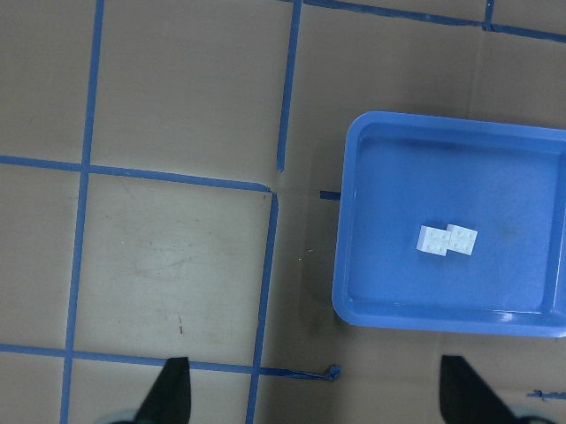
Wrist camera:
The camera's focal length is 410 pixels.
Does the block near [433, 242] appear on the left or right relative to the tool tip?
right
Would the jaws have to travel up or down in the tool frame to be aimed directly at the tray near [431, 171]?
up
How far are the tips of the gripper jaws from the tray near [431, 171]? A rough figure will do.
~43 cm
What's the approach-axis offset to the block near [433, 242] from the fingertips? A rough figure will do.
~36 cm
